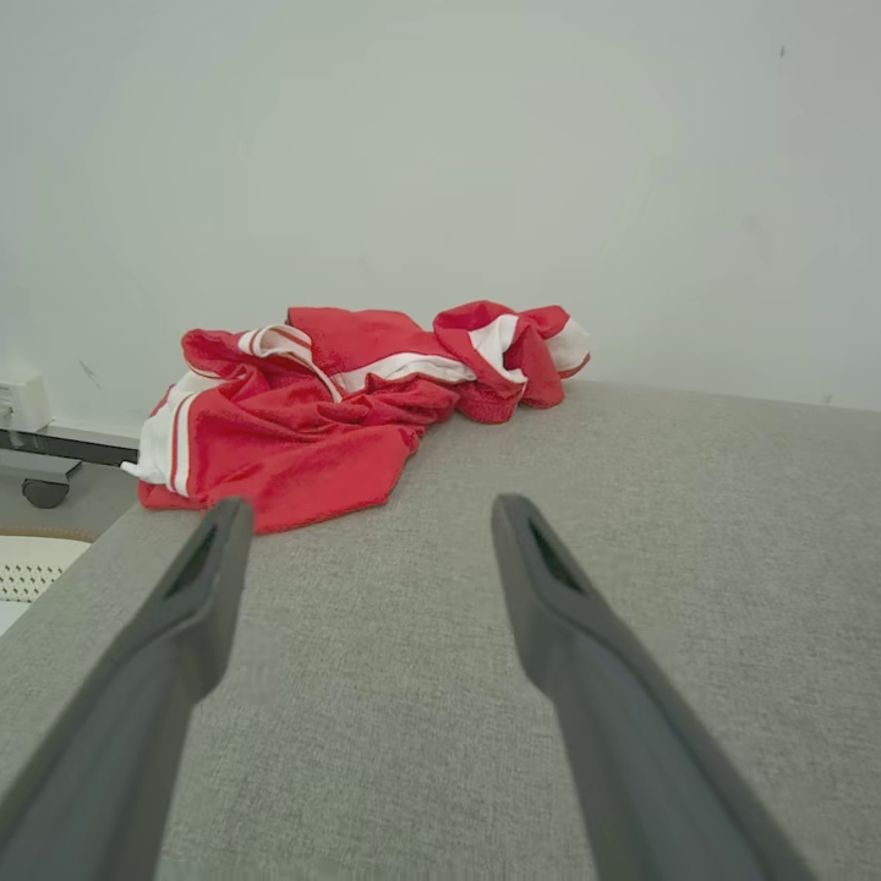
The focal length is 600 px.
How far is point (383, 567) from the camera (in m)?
0.27
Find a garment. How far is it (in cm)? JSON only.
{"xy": [305, 401], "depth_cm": 33.6}
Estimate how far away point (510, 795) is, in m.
0.19
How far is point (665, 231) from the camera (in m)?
0.61
